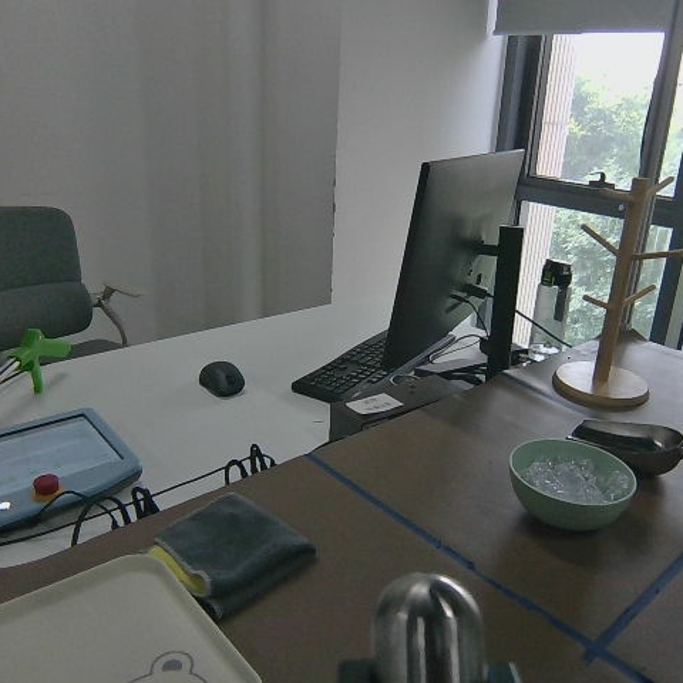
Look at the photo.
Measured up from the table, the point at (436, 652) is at 314mm.
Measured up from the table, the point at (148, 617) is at 0mm.
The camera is 430mm above the table.
